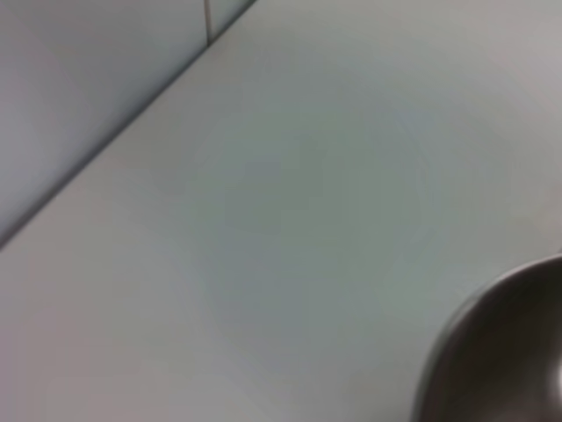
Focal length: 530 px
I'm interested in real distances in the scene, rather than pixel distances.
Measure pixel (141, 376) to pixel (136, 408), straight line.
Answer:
16 millimetres
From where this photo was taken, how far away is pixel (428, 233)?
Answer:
340 millimetres
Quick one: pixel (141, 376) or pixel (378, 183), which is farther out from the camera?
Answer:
pixel (378, 183)
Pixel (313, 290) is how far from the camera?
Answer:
314 millimetres
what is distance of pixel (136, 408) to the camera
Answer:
275 millimetres
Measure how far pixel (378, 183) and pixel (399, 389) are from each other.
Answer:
137 millimetres
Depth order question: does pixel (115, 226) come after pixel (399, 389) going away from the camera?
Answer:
yes
